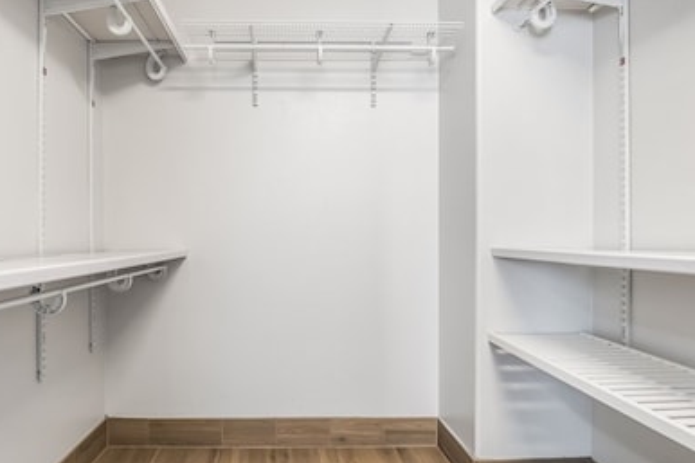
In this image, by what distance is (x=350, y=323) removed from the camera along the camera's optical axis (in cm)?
228

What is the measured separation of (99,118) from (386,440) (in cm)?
191

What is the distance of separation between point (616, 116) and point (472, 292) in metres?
0.78

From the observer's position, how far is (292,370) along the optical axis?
7.34 feet

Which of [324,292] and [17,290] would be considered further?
[324,292]

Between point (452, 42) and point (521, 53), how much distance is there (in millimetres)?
325

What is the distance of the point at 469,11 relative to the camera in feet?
6.62

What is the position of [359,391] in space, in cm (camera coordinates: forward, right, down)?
(227, 4, 72)

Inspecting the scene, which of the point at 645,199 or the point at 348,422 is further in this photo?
the point at 348,422

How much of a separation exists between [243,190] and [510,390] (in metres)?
1.35

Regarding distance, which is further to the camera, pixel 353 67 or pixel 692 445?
pixel 353 67

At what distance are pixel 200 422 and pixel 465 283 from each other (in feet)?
4.24

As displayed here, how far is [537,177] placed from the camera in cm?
199

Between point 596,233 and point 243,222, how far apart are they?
1.40 metres

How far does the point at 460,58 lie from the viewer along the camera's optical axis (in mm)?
2107

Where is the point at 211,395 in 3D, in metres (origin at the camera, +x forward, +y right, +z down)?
(2.19, -0.62, 0.74)

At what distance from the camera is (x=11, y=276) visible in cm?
76

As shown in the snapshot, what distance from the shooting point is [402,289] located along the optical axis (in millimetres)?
2306

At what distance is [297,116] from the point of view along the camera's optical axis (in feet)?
7.42

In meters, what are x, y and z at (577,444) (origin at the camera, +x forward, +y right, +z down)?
(1.97, 0.84, 0.80)

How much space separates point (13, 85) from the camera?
143 cm

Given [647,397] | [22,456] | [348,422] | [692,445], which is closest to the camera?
[692,445]

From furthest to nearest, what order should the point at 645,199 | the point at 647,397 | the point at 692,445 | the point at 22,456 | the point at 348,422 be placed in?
the point at 348,422, the point at 645,199, the point at 22,456, the point at 647,397, the point at 692,445
